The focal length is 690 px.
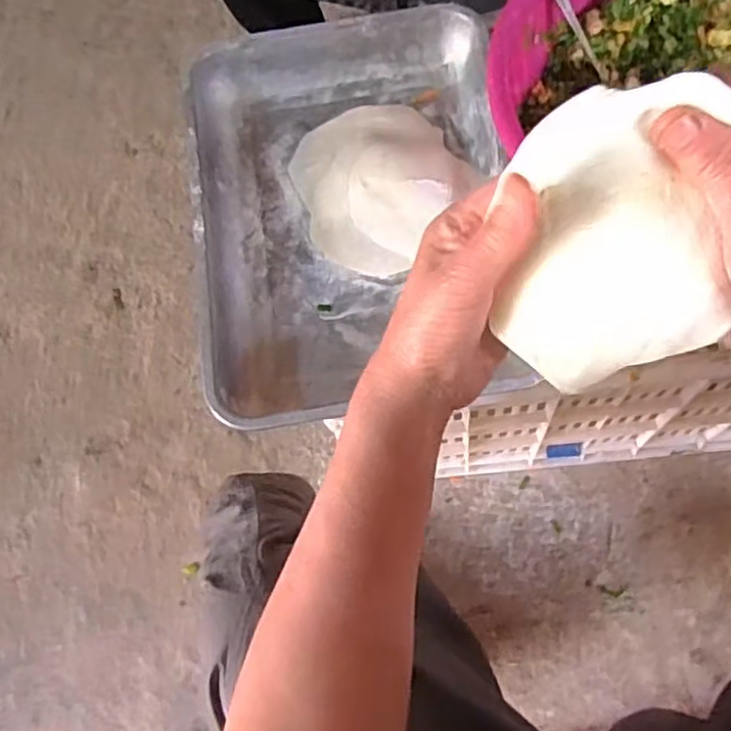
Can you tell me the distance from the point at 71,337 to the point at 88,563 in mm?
322

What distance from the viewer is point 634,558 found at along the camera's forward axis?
81.9 cm

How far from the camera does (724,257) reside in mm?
289

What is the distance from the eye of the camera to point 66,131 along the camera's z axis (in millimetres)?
1147

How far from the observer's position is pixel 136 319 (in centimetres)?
101.9

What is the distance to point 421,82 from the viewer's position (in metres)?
0.71

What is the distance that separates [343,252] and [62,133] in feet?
2.38

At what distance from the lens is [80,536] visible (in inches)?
36.18

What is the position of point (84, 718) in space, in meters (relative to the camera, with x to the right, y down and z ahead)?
(-0.336, 0.425, 0.834)

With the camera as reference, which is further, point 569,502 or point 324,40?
point 569,502

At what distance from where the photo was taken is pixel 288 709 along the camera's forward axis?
29.6 centimetres

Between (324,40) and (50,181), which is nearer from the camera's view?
(324,40)

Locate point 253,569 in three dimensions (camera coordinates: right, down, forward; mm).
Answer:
(-61, 113, 381)

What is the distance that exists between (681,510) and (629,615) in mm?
143

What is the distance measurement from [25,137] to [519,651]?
1064 millimetres

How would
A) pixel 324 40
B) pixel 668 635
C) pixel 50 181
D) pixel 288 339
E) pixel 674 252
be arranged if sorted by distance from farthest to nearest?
pixel 50 181, pixel 668 635, pixel 324 40, pixel 288 339, pixel 674 252

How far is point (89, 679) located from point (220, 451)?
0.32 metres

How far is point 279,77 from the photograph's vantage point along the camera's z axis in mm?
715

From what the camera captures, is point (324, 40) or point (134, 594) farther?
point (134, 594)

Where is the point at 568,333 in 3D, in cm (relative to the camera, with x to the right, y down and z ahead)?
(9.4, -1.4, 31.5)

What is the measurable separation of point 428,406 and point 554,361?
62 mm

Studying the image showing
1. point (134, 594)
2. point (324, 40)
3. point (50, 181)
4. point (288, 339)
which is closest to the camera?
point (288, 339)

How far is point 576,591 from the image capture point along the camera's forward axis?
812 millimetres
